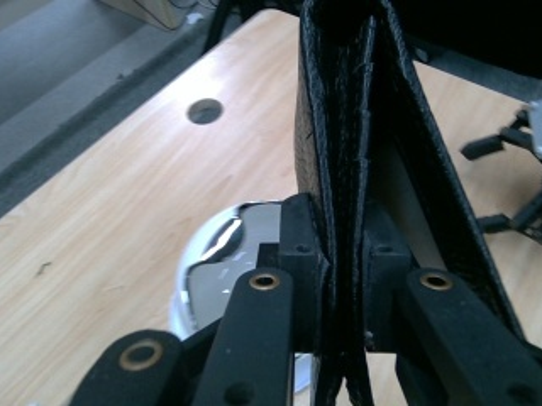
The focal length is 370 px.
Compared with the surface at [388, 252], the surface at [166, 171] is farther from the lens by thirty-eight centimetres.
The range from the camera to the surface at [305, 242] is eight centimetres.
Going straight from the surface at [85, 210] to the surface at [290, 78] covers thirty-two centimetres.
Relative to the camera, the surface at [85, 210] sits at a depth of forty-four centimetres.
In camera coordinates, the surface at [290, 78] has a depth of fifty-three centimetres.
